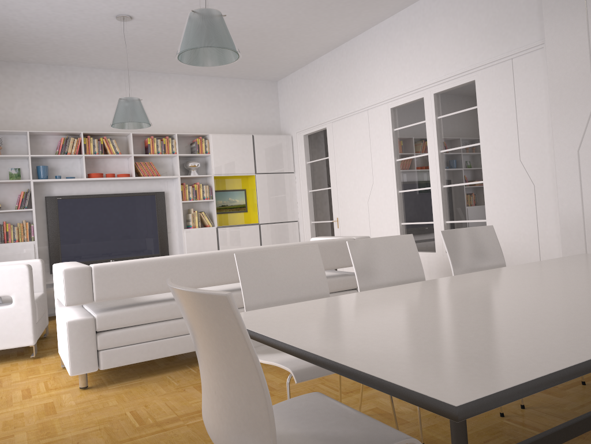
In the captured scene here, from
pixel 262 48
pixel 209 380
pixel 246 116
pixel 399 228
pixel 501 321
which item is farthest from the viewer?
pixel 246 116

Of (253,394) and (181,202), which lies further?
(181,202)

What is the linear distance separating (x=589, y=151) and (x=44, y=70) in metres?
6.88

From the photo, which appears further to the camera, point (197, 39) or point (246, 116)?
point (246, 116)

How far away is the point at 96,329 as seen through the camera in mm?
3540

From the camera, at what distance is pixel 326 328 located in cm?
161

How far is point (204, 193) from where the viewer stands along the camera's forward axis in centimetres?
803

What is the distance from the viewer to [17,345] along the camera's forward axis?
14.6 feet

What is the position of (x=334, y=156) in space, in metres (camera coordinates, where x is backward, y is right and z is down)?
(-7.71, 0.59, -0.82)

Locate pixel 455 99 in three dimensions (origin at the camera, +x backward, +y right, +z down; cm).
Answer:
(-569, 178, -124)

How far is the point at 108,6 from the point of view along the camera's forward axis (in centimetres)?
554

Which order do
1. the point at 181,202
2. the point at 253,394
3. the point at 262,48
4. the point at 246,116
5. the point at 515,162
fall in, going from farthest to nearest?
the point at 246,116 → the point at 181,202 → the point at 262,48 → the point at 515,162 → the point at 253,394

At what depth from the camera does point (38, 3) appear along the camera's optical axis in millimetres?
5353

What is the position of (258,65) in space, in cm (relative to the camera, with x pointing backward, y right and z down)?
(-806, -59, -230)

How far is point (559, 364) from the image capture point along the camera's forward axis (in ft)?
3.59

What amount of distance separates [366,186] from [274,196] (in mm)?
1989

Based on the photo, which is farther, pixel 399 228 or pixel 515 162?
pixel 399 228

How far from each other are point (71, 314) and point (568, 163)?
13.7 feet

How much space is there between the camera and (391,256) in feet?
9.56

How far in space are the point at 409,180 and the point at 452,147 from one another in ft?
2.60

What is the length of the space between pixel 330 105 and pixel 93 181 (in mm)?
3673

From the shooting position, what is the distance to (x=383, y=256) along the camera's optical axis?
2.89 metres

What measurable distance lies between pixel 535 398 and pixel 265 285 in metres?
1.62
